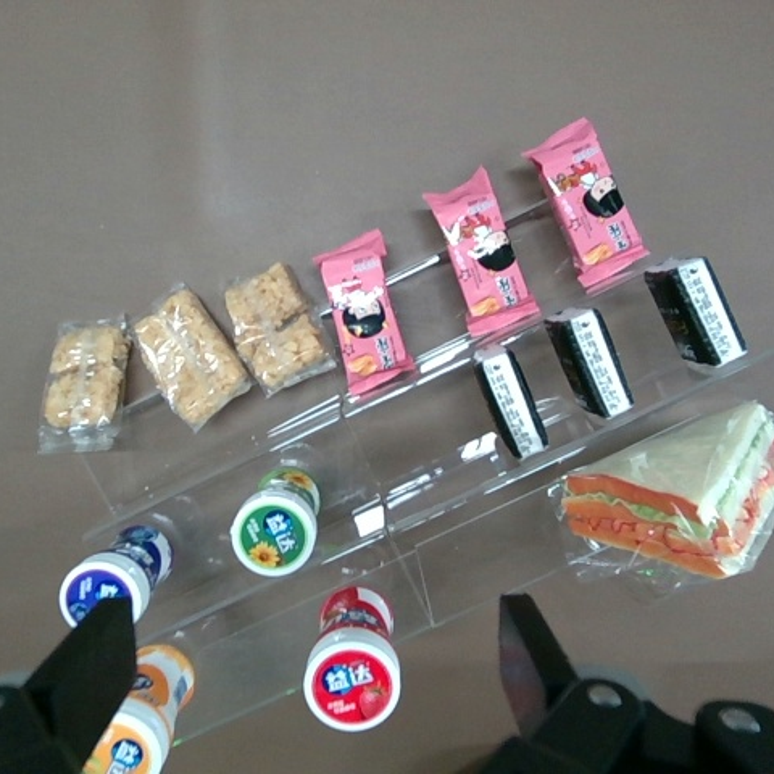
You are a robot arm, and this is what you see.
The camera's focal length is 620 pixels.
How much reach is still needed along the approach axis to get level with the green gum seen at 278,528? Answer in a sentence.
The forward distance from the fingertips along the tool axis to the green gum seen at 278,528 is 24.8 centimeters.

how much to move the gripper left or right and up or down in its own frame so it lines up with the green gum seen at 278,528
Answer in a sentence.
The sideways and vertical offset from the gripper's axis to the green gum seen at 278,528 is 4.7 centimeters to the left and 7.2 centimeters down.

